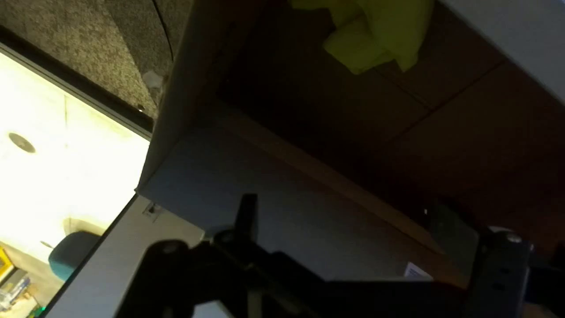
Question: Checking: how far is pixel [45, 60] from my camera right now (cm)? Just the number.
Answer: 174.2

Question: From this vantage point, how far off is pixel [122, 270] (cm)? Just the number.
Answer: 137.9

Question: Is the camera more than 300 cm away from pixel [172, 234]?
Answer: Nope

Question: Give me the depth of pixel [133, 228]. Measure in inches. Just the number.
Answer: 58.0

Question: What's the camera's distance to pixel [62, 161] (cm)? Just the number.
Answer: 248.3

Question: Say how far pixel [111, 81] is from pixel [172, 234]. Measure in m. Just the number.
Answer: 0.888

